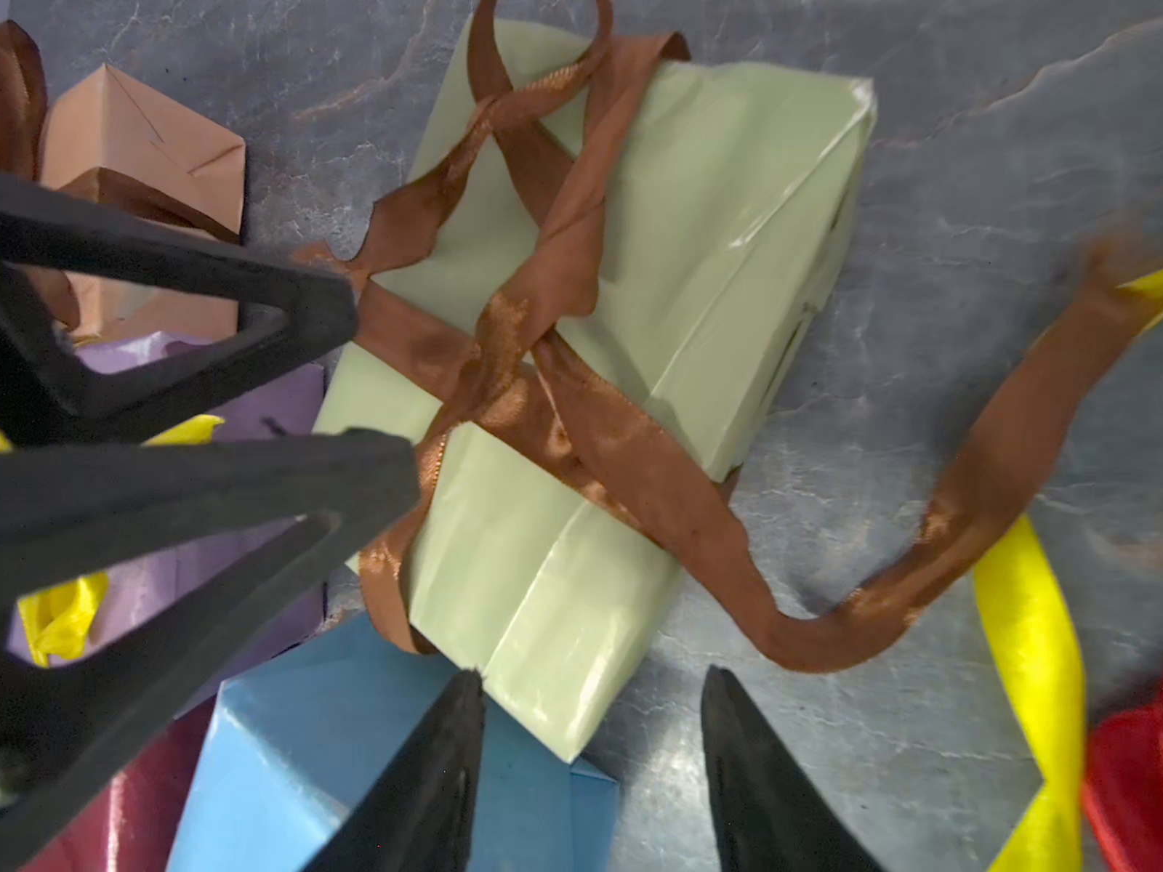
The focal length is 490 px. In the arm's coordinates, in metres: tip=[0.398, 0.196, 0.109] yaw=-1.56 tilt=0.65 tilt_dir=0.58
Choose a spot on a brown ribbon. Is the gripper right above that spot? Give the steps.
Brown ribbon: pixel (557, 413)
Going straight down, the gripper lands at: (640, 643)
Error right in the picture ~ -0.019 m
Error up in the picture ~ 0.055 m
Picture right, in the arm's axes = (cos(yaw), sin(yaw)) = (cos(-1.56), sin(-1.56)) = (0.011, -1.000)
Picture up, in the arm's axes = (-sin(yaw), cos(yaw)) = (1.000, 0.011)
Move = error right * picture right + error up * picture up = -0.019 * (0.011, -1.000) + 0.055 * (1.000, 0.011) = (0.055, 0.020) m
Target = tip + move = (0.398, 0.196) + (0.055, 0.020) = (0.453, 0.216) m
Length of the move = sqrt(0.055**2 + 0.020**2) = 0.059 m
Lined up (within 0.02 m)? 0.059 >= 0.02, so no
